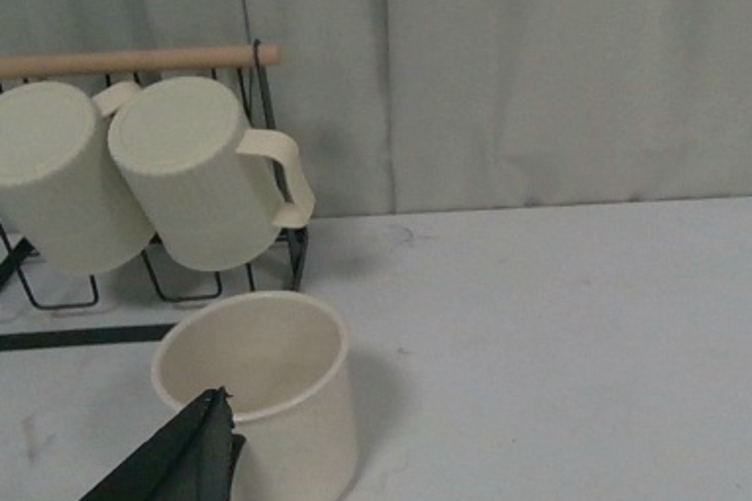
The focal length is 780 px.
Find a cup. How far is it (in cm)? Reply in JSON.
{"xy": [34, 144], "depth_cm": 42.3}
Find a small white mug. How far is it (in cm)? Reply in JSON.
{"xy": [269, 346], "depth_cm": 43.5}
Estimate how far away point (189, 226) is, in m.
0.455
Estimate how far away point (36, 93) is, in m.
0.443
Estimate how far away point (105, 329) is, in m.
0.517
